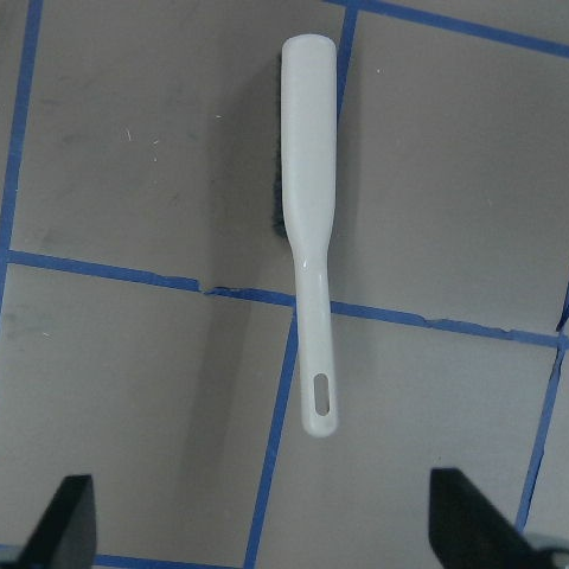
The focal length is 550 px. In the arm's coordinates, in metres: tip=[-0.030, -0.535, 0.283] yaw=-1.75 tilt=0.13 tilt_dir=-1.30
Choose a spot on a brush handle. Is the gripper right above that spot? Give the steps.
Brush handle: pixel (307, 71)
Going straight down, the gripper lands at: (194, 342)
Gap right in the image ~ 0.078 m
Gap up in the image ~ 0.194 m
Image right, in the arm's axes = (cos(yaw), sin(yaw)) = (cos(-1.75), sin(-1.75)) = (-0.178, -0.984)
Image up, in the arm's axes = (-sin(yaw), cos(yaw)) = (0.984, -0.178)
Move = gap right * image right + gap up * image up = 0.078 * (-0.178, -0.984) + 0.194 * (0.984, -0.178) = (0.177, -0.111) m
New position = tip + move = (-0.030, -0.535) + (0.177, -0.111) = (0.147, -0.646) m
Length of the move = sqrt(0.177**2 + (-0.111)**2) = 0.209 m
Lined up (within 0.02 m)? 0.209 >= 0.02, so no
